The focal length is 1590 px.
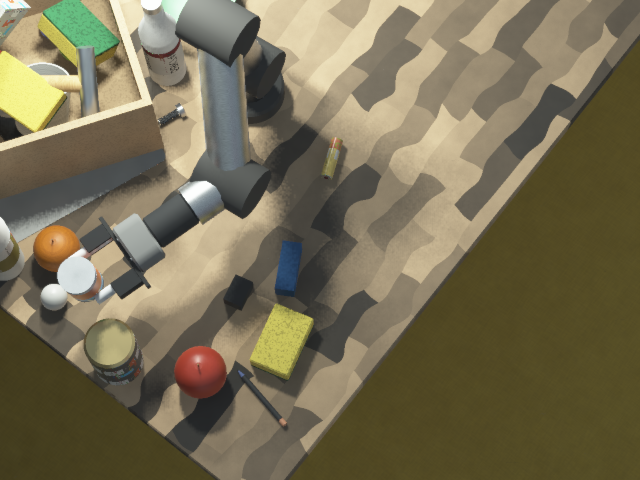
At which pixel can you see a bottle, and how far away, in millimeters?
(161, 44), 2381 millimeters

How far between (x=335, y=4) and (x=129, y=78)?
0.351m

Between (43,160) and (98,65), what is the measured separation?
22.6cm

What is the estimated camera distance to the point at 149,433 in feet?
10.297

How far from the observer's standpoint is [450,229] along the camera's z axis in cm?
243.1

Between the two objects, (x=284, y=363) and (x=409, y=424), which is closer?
(x=284, y=363)

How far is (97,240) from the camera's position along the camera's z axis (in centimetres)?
225.5

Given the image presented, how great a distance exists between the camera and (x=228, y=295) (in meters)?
2.376

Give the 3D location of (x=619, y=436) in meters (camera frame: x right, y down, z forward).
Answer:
(0.588, 0.386, 3.124)

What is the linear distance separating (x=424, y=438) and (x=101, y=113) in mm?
1124

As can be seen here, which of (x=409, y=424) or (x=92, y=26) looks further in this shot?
(x=409, y=424)

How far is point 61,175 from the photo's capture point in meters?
2.448

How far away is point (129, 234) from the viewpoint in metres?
2.246

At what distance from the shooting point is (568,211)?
10.755ft

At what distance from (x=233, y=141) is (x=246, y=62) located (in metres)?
0.137

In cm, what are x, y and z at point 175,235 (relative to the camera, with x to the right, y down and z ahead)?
(-20.5, -0.6, 225.8)

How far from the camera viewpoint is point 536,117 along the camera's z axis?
2.489 meters

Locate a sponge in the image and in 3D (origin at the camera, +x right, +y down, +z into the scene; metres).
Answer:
(27, 94), at (-0.432, -0.215, 2.349)
